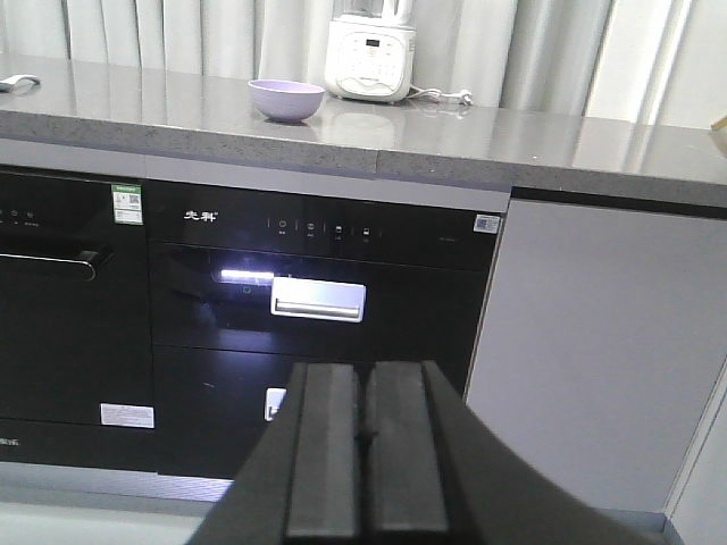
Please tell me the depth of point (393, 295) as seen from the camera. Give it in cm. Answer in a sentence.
The distance between the lens and point (393, 295) is 100.9 cm.

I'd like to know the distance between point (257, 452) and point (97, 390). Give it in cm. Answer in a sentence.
Between point (257, 452) and point (97, 390), the distance is 112.5 cm.

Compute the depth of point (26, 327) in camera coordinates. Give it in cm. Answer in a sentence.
Measured from the camera, point (26, 327) is 101.3 cm away.

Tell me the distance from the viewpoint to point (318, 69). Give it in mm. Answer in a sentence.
The depth of point (318, 69) is 1452 mm.

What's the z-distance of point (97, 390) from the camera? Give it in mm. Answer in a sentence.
The estimated depth of point (97, 390) from the camera is 1074 mm.

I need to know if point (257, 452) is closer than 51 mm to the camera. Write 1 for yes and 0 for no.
0

